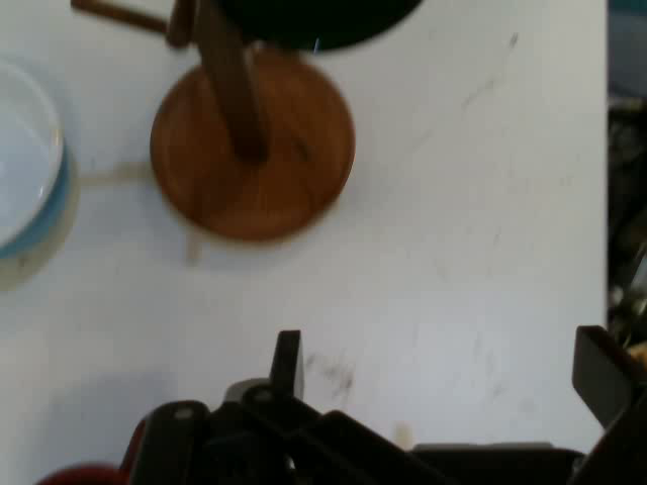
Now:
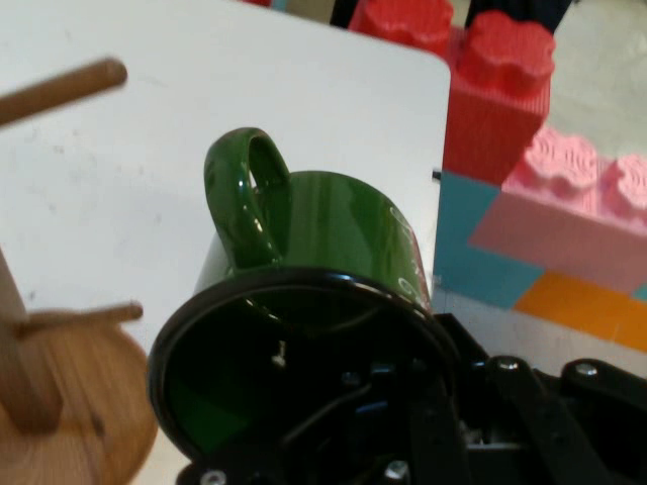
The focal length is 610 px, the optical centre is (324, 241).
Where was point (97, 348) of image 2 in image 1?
[287, 85]
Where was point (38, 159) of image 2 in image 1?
out of view
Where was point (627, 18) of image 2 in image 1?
out of view
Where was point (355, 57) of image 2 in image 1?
out of view
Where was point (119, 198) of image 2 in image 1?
out of view
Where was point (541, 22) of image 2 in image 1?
out of view
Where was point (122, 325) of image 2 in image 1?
[303, 64]
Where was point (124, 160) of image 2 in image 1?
out of view
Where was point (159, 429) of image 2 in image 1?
[355, 149]
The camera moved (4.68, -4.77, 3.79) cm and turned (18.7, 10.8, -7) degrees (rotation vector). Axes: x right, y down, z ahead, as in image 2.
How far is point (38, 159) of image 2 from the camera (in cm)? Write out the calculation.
Match in image 1: out of view, so can't triangulate
Depth ≈ 52.7 cm
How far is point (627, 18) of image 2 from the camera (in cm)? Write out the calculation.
Match in image 1: out of view, so can't triangulate
Depth ≈ 218.5 cm
